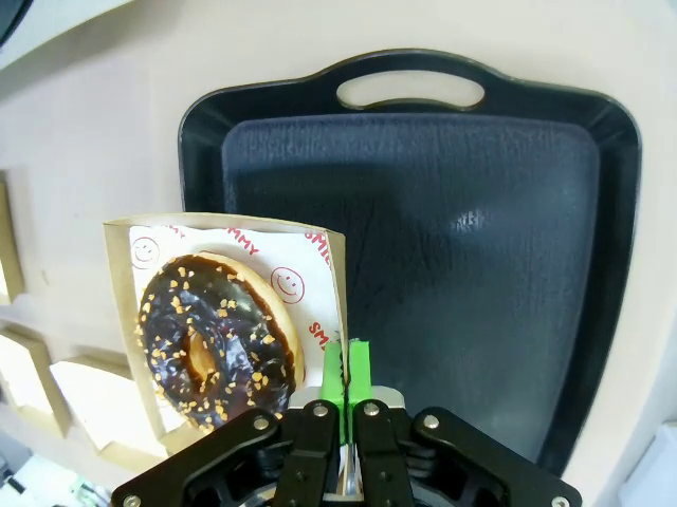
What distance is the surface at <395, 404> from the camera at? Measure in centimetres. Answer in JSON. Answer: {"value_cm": 11.0}
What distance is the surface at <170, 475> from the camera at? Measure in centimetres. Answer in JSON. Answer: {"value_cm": 7.3}
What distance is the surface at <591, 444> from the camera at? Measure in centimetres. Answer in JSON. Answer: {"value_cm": 26.4}
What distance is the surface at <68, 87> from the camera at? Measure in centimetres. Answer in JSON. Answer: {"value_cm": 25.4}
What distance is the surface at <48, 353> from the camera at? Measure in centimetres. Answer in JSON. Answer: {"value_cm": 35.7}
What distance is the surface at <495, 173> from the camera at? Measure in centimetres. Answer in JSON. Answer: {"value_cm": 21.6}
